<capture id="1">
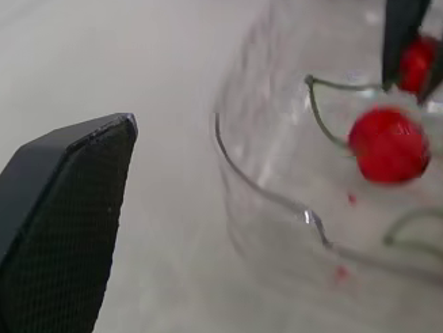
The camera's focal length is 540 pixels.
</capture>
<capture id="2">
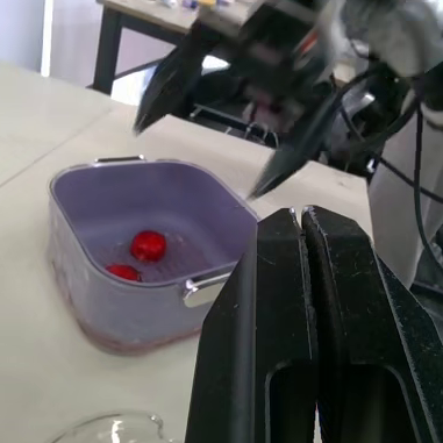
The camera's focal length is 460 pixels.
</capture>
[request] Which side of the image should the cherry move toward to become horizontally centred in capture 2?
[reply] right
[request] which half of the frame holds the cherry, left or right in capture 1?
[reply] right
